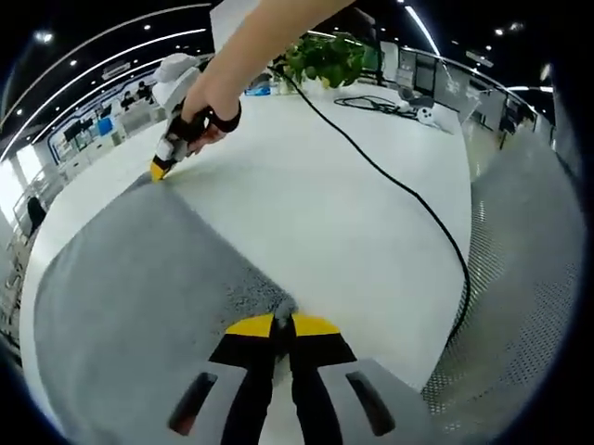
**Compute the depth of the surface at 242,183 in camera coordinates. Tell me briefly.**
The scene depth at the surface at 242,183 is 23.8 cm.

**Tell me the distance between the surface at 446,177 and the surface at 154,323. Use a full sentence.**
The estimated distance from the surface at 154,323 to the surface at 446,177 is 41.3 cm.

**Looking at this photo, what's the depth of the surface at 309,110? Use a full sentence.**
The surface at 309,110 has a depth from the camera of 48.9 cm.

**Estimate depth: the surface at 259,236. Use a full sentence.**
The camera is separated from the surface at 259,236 by 17.6 cm.

